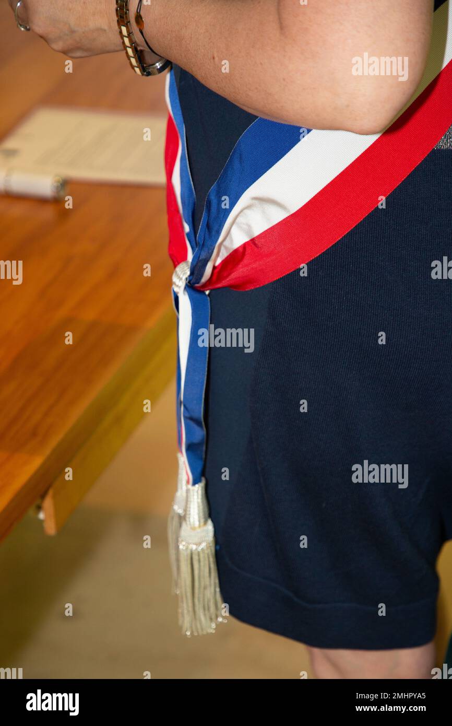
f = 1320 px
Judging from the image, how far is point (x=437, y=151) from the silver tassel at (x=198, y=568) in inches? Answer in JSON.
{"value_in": 15.3}
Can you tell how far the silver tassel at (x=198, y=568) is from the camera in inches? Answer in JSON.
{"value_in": 41.6}
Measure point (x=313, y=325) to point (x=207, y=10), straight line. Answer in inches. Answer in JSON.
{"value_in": 8.9}
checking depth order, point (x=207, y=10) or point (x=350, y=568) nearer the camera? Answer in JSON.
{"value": "point (x=207, y=10)"}
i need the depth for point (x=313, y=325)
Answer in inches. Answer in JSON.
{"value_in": 36.2}
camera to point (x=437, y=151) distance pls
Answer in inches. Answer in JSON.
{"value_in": 34.4}
